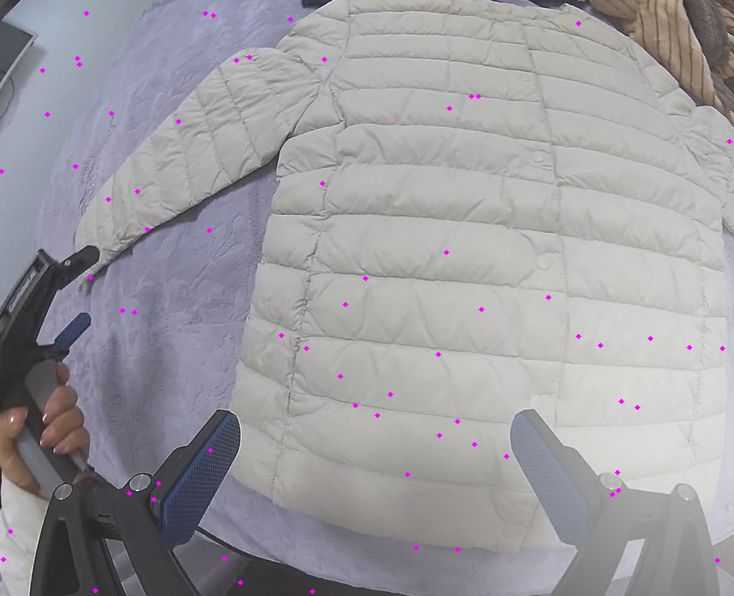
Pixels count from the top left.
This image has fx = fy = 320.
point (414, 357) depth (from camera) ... 197 millimeters
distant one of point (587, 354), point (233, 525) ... Point (233, 525)
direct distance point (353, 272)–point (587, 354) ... 166 millimeters
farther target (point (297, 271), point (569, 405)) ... Point (297, 271)
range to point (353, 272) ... 213 millimeters
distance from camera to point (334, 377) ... 208 millimeters
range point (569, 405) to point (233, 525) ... 307 millimeters
